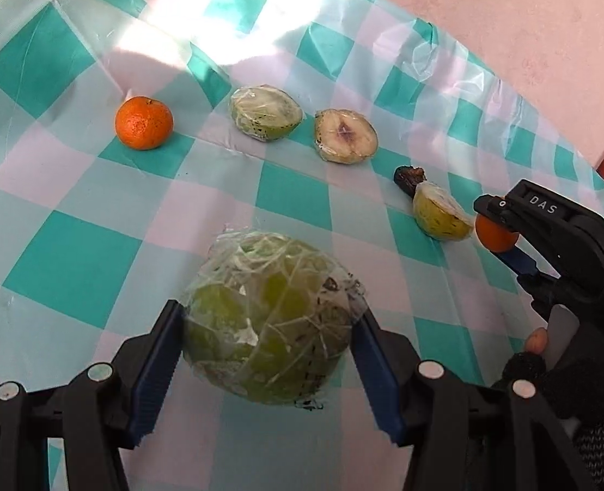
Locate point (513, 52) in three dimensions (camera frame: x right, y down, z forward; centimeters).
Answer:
(54.8, -46.2, 61.4)

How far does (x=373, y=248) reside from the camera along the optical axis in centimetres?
24.1

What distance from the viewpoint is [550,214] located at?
158mm

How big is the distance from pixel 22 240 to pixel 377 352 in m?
0.167

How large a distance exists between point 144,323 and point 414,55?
1.318 feet

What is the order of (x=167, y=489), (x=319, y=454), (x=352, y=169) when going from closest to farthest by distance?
(x=167, y=489) < (x=319, y=454) < (x=352, y=169)

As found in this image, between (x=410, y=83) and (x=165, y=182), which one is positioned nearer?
(x=165, y=182)

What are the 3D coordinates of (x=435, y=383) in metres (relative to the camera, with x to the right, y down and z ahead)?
(0.034, 0.035, 0.075)

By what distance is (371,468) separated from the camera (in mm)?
128

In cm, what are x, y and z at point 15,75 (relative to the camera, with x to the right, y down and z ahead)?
(-16.1, -9.5, 12.0)

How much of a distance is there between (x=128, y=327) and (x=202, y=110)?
0.206 metres

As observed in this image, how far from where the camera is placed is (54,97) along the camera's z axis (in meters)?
0.155

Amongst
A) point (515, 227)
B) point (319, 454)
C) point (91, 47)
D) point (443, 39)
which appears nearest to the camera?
point (319, 454)

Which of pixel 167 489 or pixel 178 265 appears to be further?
pixel 178 265

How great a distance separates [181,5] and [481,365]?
1.352ft

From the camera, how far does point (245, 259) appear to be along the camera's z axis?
0.333 ft

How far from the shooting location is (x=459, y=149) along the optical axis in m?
0.404

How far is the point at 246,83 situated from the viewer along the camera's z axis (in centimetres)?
31.1

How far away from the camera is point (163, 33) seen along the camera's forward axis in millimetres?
206

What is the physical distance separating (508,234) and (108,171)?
29.9cm

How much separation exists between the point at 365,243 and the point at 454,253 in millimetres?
108

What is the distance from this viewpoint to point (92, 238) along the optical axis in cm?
14.7
